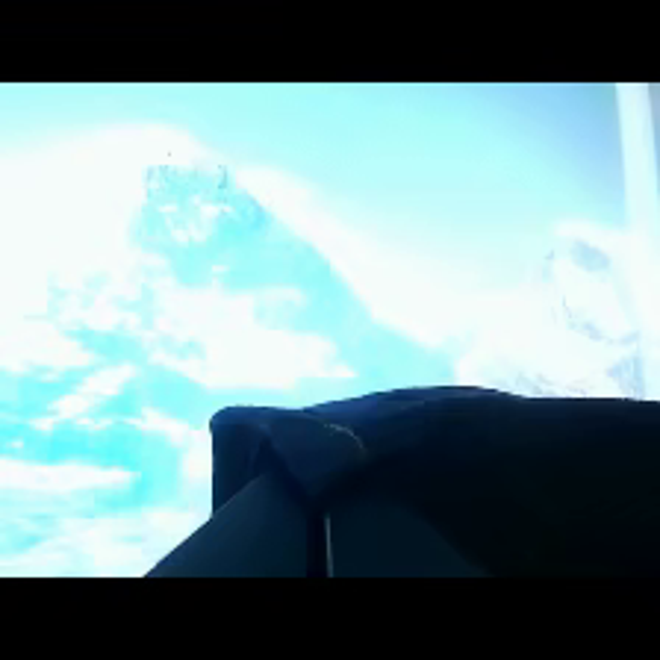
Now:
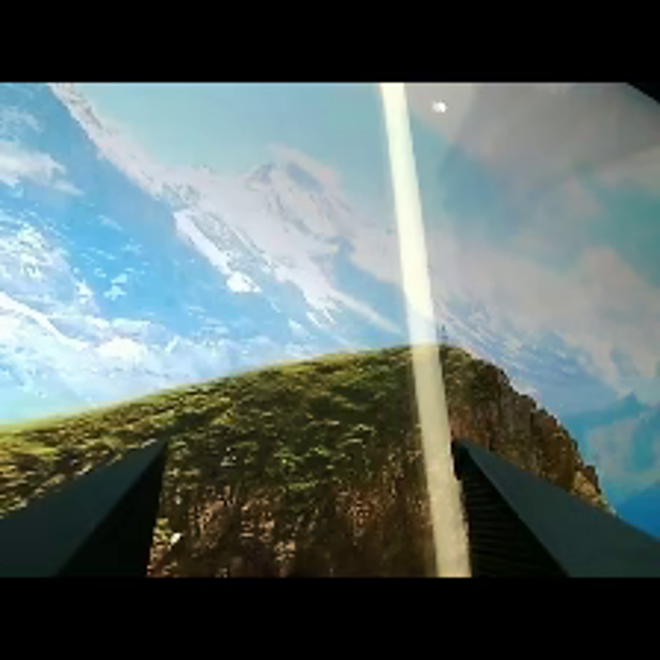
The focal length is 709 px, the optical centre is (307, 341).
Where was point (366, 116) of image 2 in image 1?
out of view
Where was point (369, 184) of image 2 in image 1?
out of view
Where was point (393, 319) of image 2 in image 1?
out of view
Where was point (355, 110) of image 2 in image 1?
out of view
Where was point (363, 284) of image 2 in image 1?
out of view
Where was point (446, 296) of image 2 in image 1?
out of view
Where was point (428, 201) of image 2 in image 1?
out of view
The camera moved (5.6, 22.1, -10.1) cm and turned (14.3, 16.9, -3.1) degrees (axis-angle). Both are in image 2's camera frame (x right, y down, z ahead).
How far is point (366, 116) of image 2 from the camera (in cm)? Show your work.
In image 1: out of view, so can't triangulate
Depth ≈ 63.0 cm
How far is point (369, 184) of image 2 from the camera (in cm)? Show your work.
In image 1: out of view, so can't triangulate
Depth ≈ 59.7 cm
